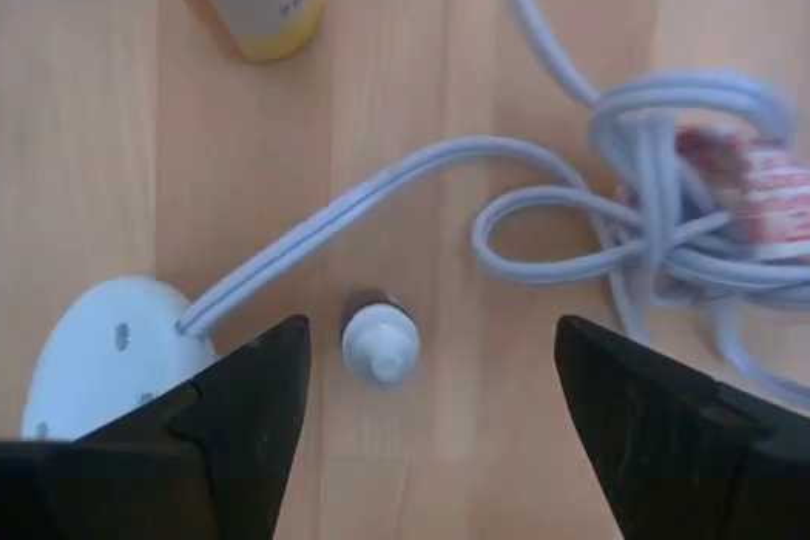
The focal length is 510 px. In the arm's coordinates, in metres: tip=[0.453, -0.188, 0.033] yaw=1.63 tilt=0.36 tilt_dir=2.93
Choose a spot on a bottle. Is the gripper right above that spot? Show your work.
Bottle: pixel (380, 341)
Where the gripper would land: (426, 348)
Offset right in the picture ≈ -0.011 m
Offset up in the picture ≈ 0.002 m
Picture right, in the arm's axes = (cos(yaw), sin(yaw)) = (cos(1.63), sin(1.63)) = (-0.059, 0.998)
Picture up, in the arm's axes = (-sin(yaw), cos(yaw)) = (-0.998, -0.059)
Move = offset right × picture right + offset up × picture up = -0.011 × (-0.059, 0.998) + 0.002 × (-0.998, -0.059) = (-0.001, -0.011) m
Target = tip + move = (0.453, -0.188) + (-0.001, -0.011) = (0.452, -0.199) m
Length of the move = √((-0.001)² + (-0.011)²) = 0.011 m
Lined up (within 0.02 m)? 0.011 < 0.02, so yes
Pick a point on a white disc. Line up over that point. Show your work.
White disc: pixel (101, 355)
Where the gripper would land: (426, 348)
Offset right in the picture ≈ -0.074 m
Offset up in the picture ≈ -0.004 m
Picture right, in the arm's axes = (cos(yaw), sin(yaw)) = (cos(1.63), sin(1.63)) = (-0.059, 0.998)
Picture up, in the arm's axes = (-sin(yaw), cos(yaw)) = (-0.998, -0.059)
Move = offset right × picture right + offset up × picture up = -0.074 × (-0.059, 0.998) + (-0.004) × (-0.998, -0.059) = (0.008, -0.074) m
Target = tip + move = (0.453, -0.188) + (0.008, -0.074) = (0.461, -0.262) m
Length of the move = √(0.008² + (-0.074)²) = 0.074 m
Lined up already (within 0.02 m)? 0.074 ≥ 0.02, so no
